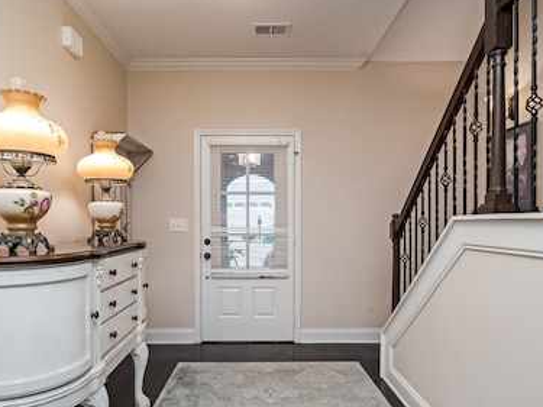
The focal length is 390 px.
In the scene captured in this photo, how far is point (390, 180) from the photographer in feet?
12.7

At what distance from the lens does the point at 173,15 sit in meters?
3.04

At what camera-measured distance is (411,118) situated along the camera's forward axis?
3.89 metres

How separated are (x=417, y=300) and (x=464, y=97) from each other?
3.92 ft

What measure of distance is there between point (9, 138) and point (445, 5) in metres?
3.41

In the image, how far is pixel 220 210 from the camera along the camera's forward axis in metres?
3.88

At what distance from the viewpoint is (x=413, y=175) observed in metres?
3.86

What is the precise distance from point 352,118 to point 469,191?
1372 millimetres

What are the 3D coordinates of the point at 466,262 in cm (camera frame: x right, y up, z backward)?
(94, -29, -185)

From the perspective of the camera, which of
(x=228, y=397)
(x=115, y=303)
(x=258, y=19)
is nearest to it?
(x=115, y=303)

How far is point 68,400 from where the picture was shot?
1.53 metres

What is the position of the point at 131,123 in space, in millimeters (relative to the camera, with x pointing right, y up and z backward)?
(-1347, 752, -3875)

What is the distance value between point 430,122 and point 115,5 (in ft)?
9.56

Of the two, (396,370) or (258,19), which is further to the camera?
(258,19)

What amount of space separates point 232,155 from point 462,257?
98.9 inches

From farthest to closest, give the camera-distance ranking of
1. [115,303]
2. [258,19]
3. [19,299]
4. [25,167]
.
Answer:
[258,19]
[115,303]
[25,167]
[19,299]

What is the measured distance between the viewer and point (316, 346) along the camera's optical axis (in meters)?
3.64

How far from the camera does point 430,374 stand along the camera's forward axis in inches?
84.0

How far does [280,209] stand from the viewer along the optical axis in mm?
3869

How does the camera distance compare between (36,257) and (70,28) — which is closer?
(36,257)

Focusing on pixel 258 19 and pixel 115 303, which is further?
pixel 258 19

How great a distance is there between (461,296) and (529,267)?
0.51 m

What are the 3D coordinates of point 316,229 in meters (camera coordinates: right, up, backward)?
(0.45, -0.27, -3.84)
